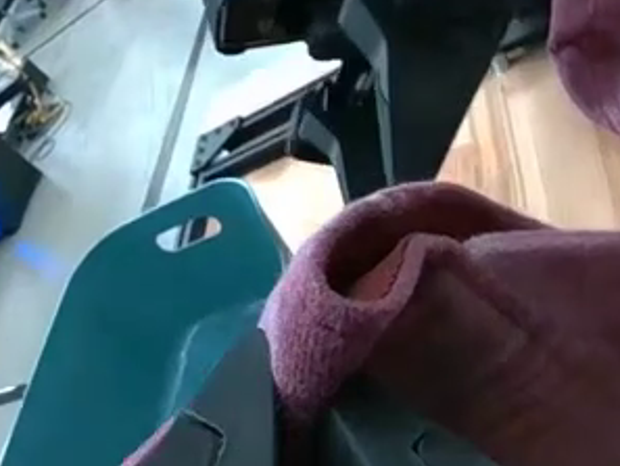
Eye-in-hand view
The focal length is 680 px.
Relative to the camera, the spot at pixel (69,115) sits at a depth of 4206 millimetres.
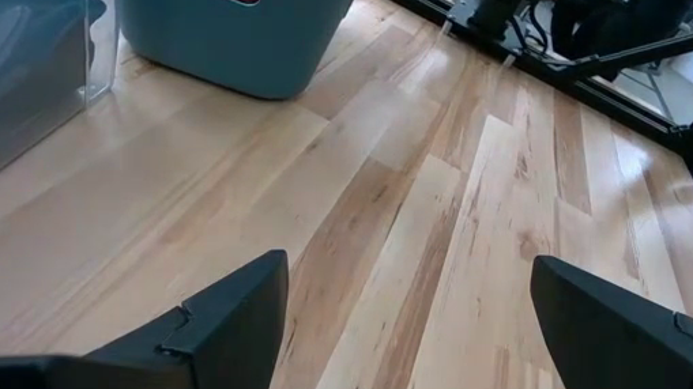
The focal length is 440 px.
Relative to the camera, the spot at pixel (172,222) sits at a depth of 267 millimetres.
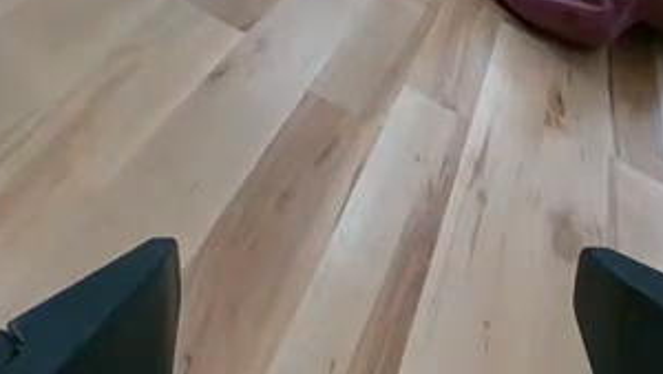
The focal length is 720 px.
Relative to the camera, the spot at pixel (365,105) sits at a depth of 386 millimetres.
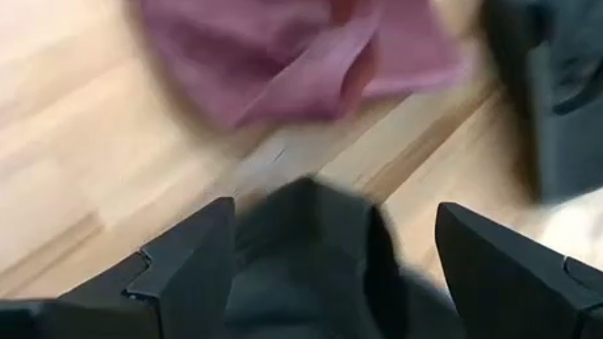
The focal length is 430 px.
Relative to the camera, the spot at pixel (74,145) sits at a depth of 204 millimetres.
